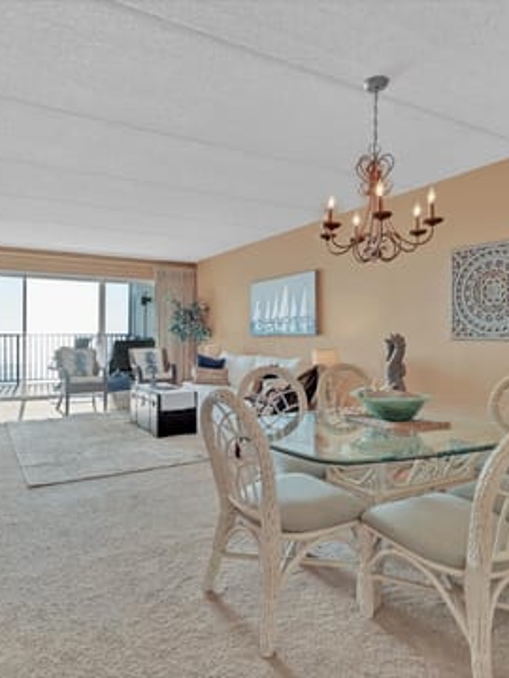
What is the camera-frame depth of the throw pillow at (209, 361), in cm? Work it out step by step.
Edge pixels: (197, 360), (225, 364)
Real size across the line of sight ≈ 38.8 cm
Size in the image = √((225 - 197)² + (364 - 360)²) = 28 px
Focal length ≈ 450 px
Distance = focal length · real size / size in the image = 450 · 38.8 / 28 = 623.6 cm
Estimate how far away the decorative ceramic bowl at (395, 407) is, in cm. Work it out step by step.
Edge pixels: (356, 396), (426, 401)
Real size across the line of sight ≈ 34.6 cm
Size in the image = √((426 - 356)² + (401 - 396)²) = 70 px
Distance = focal length · real size / size in the image = 450 · 34.6 / 70 = 222.4 cm
